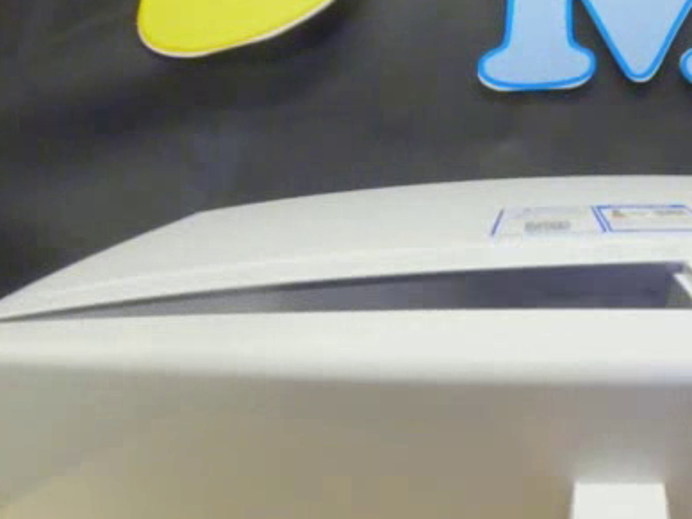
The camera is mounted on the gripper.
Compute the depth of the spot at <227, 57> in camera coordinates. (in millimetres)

610

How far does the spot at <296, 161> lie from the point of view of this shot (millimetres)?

611

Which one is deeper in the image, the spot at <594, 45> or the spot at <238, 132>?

spot at <238, 132>

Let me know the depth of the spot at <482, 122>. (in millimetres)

560

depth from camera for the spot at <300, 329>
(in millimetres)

137

